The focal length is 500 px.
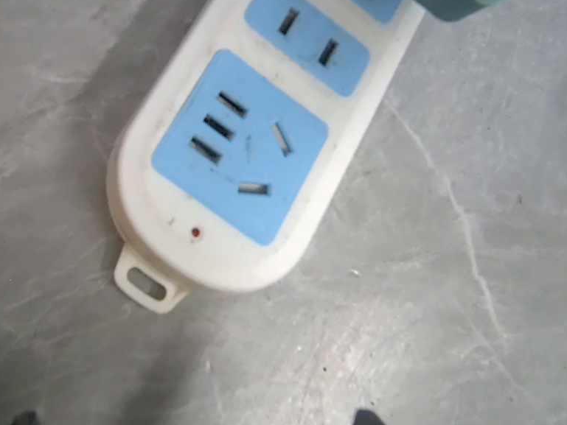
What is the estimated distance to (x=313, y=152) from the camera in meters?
0.12

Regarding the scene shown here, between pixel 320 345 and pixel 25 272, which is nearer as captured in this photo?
pixel 25 272

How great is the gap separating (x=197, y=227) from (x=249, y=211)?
13 millimetres

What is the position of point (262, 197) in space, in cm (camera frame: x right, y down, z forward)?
(-0.6, -0.4, 11.8)

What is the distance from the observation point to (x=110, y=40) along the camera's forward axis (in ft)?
0.44

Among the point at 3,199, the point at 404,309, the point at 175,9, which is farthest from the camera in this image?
the point at 404,309

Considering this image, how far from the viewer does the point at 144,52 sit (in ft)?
0.46

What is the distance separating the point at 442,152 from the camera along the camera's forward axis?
0.578 ft

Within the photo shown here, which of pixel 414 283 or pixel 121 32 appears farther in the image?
pixel 414 283

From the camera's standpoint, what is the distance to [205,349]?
140mm

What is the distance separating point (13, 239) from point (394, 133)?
12.0 cm

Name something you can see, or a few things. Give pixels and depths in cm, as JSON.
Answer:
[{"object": "white oblong power strip", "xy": [220, 264], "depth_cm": 11.3}]

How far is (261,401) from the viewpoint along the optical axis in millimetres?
145

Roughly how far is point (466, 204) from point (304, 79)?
0.08 m

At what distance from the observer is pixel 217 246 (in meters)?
0.11

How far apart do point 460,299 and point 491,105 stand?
2.54 inches

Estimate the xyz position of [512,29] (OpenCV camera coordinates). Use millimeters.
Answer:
(83, -64, 193)

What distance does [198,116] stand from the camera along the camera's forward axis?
0.11 m
